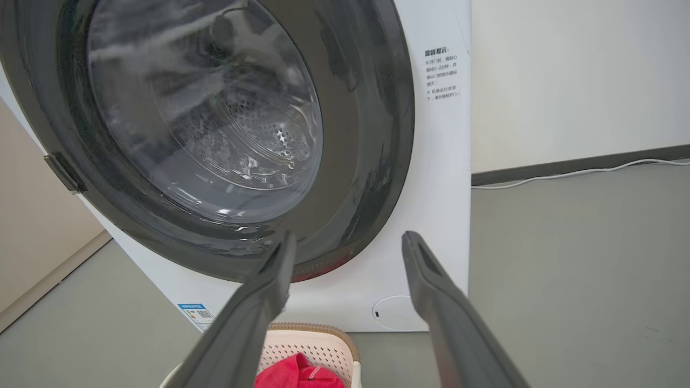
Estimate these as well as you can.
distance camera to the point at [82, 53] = 10.7 in
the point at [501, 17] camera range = 20.2 in
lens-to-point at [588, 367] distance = 14.1 in
